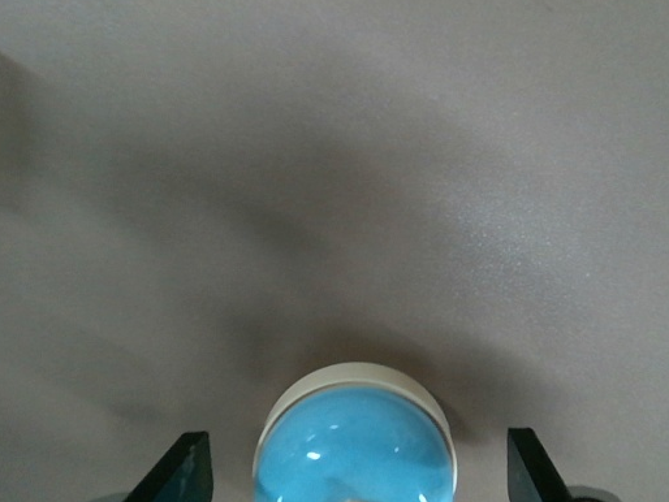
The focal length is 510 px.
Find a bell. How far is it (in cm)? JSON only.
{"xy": [350, 444], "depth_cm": 13.0}
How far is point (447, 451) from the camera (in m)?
0.144
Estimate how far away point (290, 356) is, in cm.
15.9
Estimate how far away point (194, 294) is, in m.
0.155
